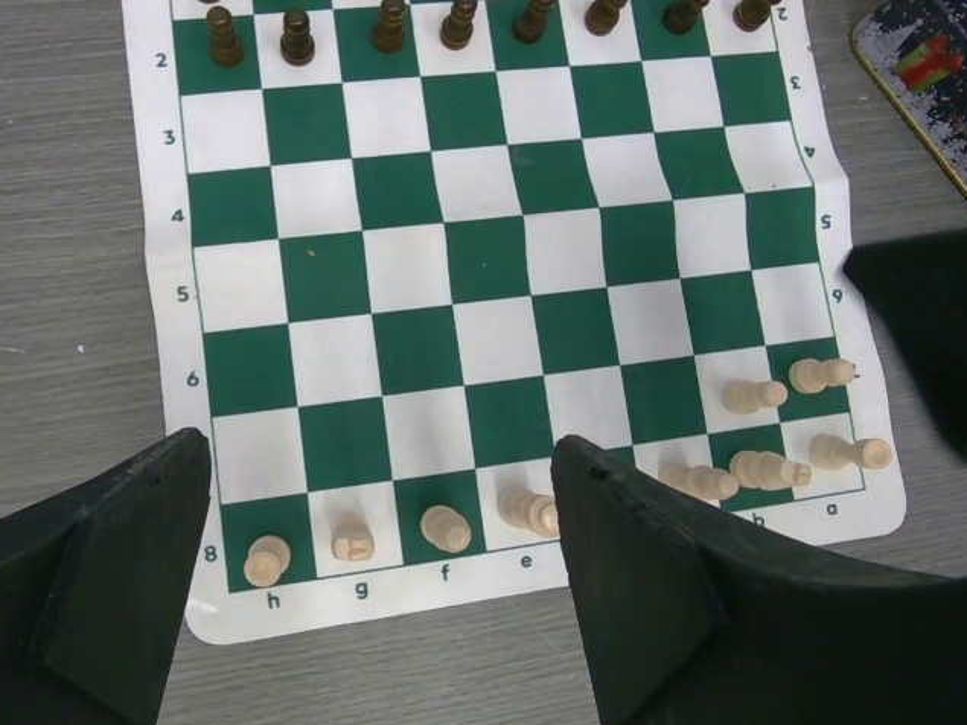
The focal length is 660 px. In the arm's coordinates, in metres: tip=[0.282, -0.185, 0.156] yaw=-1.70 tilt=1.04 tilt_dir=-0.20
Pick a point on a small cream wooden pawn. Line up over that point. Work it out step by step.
Small cream wooden pawn: pixel (835, 453)
Spot straight below the gripper: (344, 463)
Gap right in the picture ≈ 0.224 m
Gap up in the picture ≈ 0.003 m
Picture right, in the arm's axes = (cos(yaw), sin(yaw)) = (cos(-1.70), sin(-1.70)) = (-0.129, -0.992)
Picture up, in the arm's axes = (-sin(yaw), cos(yaw)) = (0.992, -0.129)
Move = gap right × picture right + gap up × picture up = 0.224 × (-0.129, -0.992) + 0.003 × (0.992, -0.129) = (-0.026, -0.223) m
Target = tip + move = (0.282, -0.185) + (-0.026, -0.223) = (0.256, -0.408) m
Distance to move = √((-0.026)² + (-0.223)²) = 0.225 m
Lined up before moving (within 0.02 m)? 0.225 ≥ 0.02, so no
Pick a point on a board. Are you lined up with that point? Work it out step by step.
Board: pixel (504, 236)
Spot straight below the gripper: (344, 463)
Gap right in the picture ≈ 0.072 m
Gap up in the picture ≈ 0.102 m
Picture right, in the arm's axes = (cos(yaw), sin(yaw)) = (cos(-1.70), sin(-1.70)) = (-0.129, -0.992)
Picture up, in the arm's axes = (-sin(yaw), cos(yaw)) = (0.992, -0.129)
Move = gap right × picture right + gap up × picture up = 0.072 × (-0.129, -0.992) + 0.102 × (0.992, -0.129) = (0.092, -0.085) m
Target = tip + move = (0.282, -0.185) + (0.092, -0.085) = (0.374, -0.270) m
Distance to move = √(0.092² + (-0.085)²) = 0.125 m
Lined up (within 0.02 m)? 0.125 ≥ 0.02, so no
